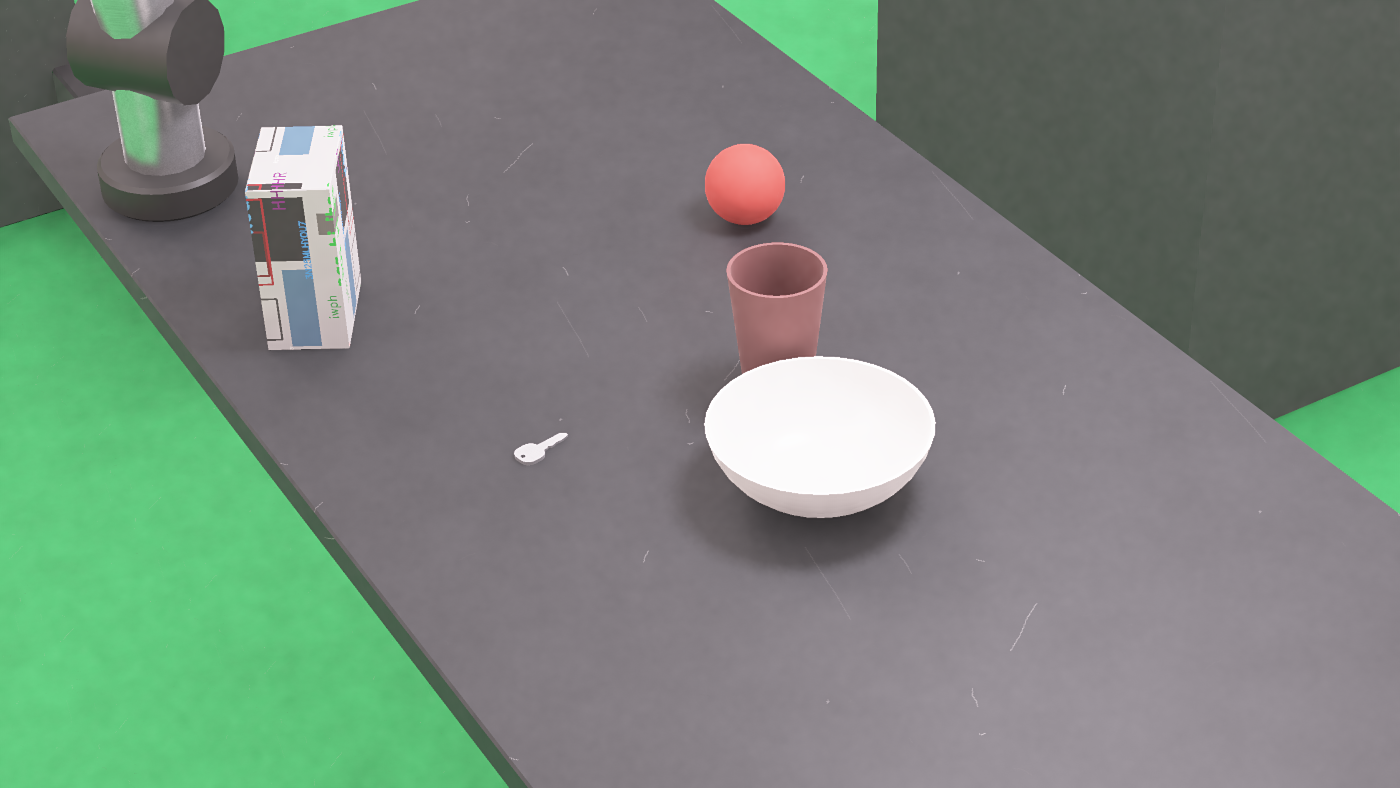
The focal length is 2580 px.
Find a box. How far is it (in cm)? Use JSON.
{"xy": [304, 237], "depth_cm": 207.6}
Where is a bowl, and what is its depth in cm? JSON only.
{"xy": [819, 434], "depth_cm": 201.8}
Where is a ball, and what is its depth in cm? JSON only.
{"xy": [744, 184], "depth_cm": 223.3}
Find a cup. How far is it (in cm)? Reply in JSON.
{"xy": [776, 302], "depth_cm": 199.2}
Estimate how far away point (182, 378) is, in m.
3.365
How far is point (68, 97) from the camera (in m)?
3.554
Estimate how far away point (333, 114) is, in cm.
245.7
